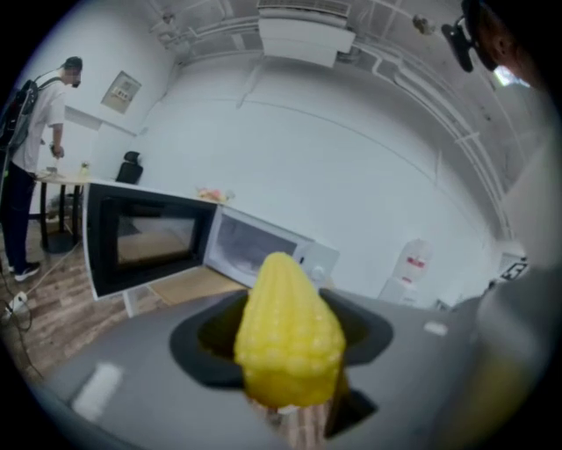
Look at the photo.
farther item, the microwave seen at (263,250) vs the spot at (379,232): spot at (379,232)
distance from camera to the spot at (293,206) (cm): 119.4
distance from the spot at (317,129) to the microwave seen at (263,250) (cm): 128.3
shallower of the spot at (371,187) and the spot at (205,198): spot at (205,198)
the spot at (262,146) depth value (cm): 118.8
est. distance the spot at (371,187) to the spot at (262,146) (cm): 115.6
